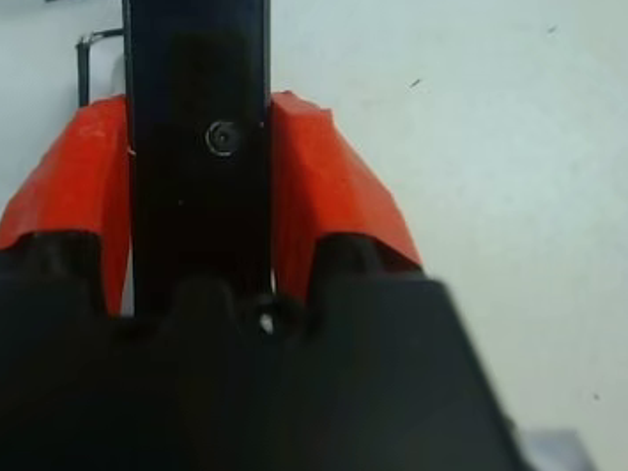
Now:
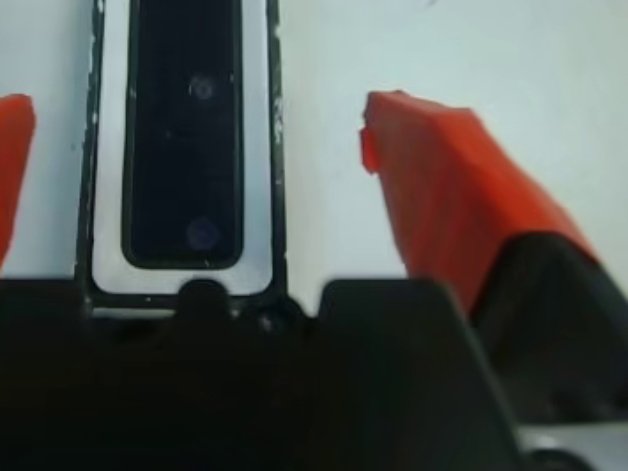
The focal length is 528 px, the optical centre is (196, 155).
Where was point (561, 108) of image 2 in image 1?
[574, 168]
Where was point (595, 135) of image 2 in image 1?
[616, 191]
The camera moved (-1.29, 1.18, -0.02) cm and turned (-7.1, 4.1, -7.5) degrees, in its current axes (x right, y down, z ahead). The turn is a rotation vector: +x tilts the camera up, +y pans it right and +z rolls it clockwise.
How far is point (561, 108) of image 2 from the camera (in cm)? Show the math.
Match in image 1: (574, 168)
Lens distortion: small
With the camera's turn undone = (574, 168) rotated by (7.1, -4.1, 7.5) degrees = (519, 148)
Parallax in x = 519 - 561 = -42 px
Pixels from centre = 519 - 196 = 323 px
Depth = (focal length × move right - pixels from centre × move ahead) / parallax = (528 × (-1.29) - 323 × (-0.02)) / (-42) = (-681.12 - (-6.46)) / (-42) = -674.66 / (-42) = 16.1 cm
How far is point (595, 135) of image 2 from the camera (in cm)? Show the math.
Match in image 1: (616, 191)
Lens distortion: small
With the camera's turn undone = (616, 191) rotated by (7.1, -4.1, 7.5) degrees = (552, 175)
Parallax in x = 552 - 595 = -43 px
Pixels from centre = 552 - 196 = 356 px
Depth = (focal length × move right - pixels from centre × move ahead) / parallax = (528 × (-1.29) - 356 × (-0.02)) / (-43) = (-681.12 - (-7.12)) / (-43) = -674 / (-43) = 15.7 cm
